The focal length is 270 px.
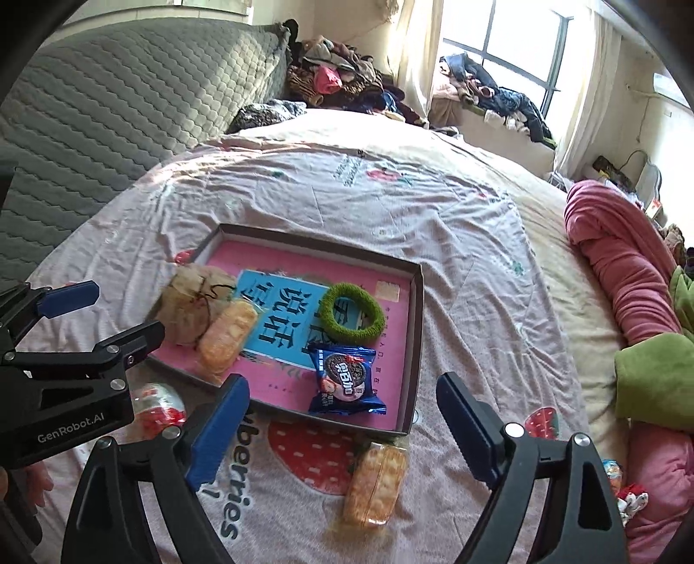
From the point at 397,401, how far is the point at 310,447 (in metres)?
0.098

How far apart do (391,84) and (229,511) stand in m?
2.523

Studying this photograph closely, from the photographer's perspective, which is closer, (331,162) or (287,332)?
(287,332)

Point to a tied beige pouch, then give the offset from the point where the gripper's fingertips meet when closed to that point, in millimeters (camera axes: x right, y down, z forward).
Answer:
[191,304], offset (-172, -36, 133)

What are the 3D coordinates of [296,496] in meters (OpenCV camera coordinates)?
(-0.043, 0.170, 0.188)

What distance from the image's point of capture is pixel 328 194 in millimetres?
485

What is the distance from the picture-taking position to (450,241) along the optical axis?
0.427 metres

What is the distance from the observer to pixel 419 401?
26.6 cm

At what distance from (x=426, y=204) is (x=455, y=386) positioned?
1.586 feet

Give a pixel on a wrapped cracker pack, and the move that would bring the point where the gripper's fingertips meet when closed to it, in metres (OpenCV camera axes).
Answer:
(228, 332), offset (-0.121, -0.007, 0.126)

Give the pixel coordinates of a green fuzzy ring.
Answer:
(354, 317)

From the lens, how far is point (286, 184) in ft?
1.632

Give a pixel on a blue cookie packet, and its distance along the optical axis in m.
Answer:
(345, 380), 0.240 m

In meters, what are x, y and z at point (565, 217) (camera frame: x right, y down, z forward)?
(0.696, -0.273, 0.591)

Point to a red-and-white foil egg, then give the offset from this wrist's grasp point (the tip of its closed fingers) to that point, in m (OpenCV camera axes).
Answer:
(158, 408), offset (-0.166, 0.057, 0.052)

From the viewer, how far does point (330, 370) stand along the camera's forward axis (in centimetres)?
24.7

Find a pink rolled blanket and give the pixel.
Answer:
(625, 269)

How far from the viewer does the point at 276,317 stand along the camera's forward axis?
0.307 meters

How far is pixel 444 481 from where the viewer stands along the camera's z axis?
0.203 m

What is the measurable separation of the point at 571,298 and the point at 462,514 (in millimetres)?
494

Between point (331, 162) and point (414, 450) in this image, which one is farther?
point (331, 162)

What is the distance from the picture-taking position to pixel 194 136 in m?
0.723
